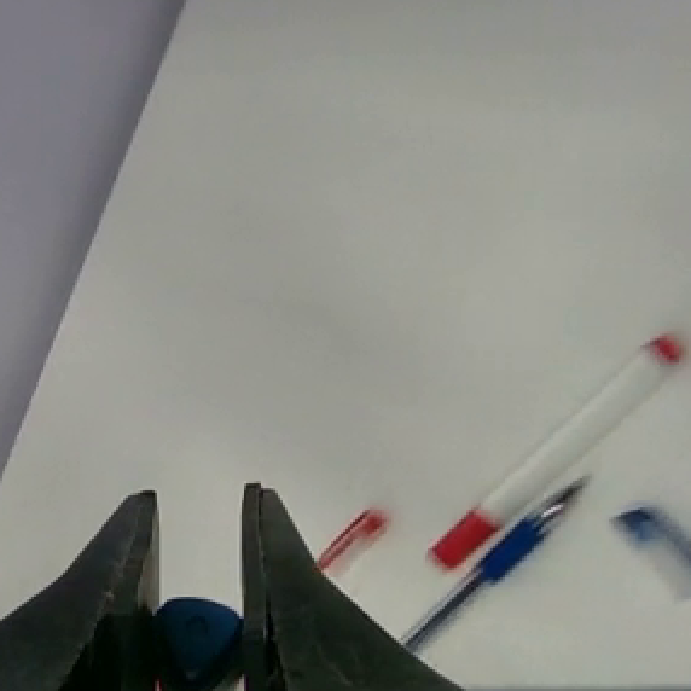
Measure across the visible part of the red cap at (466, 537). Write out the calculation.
Physical size ≈ 2.8 cm
Opposite edges: (439, 565), (487, 517)
Size in pixels = sqrt((487 - 439)^2 + (565 - 517)^2) = 68 px
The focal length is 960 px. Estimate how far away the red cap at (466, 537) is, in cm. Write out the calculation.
Distance from the camera = focal length * physical size / size in pixels = 960 * 2.8 / 68 = 39.5 cm
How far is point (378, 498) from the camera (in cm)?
41.4
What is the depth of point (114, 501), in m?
0.578
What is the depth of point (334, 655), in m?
0.084
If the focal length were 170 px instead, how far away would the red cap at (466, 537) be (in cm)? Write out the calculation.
Distance from the camera = focal length * physical size / size in pixels = 170 * 2.8 / 68 = 7.0 cm
